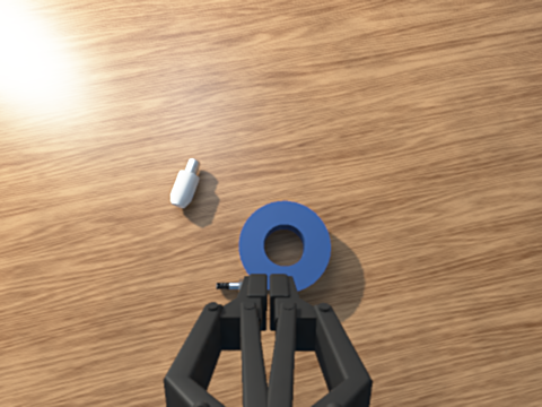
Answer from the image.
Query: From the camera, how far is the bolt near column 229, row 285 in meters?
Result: 0.246 metres or so.
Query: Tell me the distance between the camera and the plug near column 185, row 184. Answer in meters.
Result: Depth: 0.259 metres.
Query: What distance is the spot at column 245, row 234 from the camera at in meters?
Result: It's roughly 0.246 metres from the lens.
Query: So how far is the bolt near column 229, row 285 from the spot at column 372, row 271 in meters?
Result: Straight line: 0.112 metres.
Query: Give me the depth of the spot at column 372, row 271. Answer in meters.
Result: Roughly 0.257 metres.
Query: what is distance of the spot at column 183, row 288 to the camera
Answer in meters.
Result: The spot at column 183, row 288 sits about 0.252 metres away.
